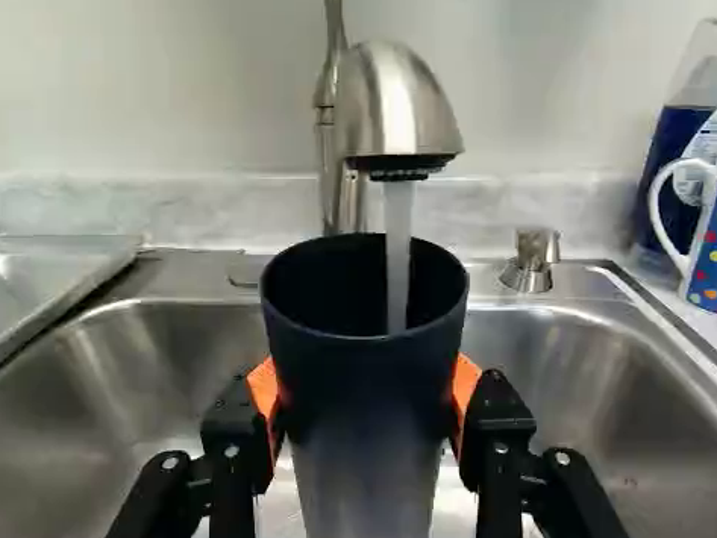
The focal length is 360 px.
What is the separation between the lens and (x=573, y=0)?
14.39 inches

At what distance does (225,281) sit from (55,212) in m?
0.269

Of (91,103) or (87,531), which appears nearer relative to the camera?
(87,531)

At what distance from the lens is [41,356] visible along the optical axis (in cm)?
30.3

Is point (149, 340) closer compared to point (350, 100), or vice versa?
point (350, 100)

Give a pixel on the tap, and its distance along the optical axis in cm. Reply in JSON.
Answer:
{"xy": [399, 106], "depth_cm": 14.2}

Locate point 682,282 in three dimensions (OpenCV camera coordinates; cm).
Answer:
(31.8, 1.4, 34.8)

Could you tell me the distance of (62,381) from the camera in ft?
1.052

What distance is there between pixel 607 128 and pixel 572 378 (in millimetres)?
284

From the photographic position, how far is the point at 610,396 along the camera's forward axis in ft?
1.044

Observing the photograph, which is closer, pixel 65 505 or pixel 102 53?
pixel 65 505

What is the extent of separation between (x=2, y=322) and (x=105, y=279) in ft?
0.299

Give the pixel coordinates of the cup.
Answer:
(355, 485)

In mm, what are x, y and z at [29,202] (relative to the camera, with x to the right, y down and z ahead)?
(-424, -85, 473)

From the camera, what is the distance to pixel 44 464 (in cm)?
30.0

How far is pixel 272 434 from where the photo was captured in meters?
0.134

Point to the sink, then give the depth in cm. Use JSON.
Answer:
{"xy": [122, 369], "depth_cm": 37.2}

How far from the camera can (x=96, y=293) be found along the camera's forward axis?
0.380 m

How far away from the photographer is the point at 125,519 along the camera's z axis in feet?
0.320
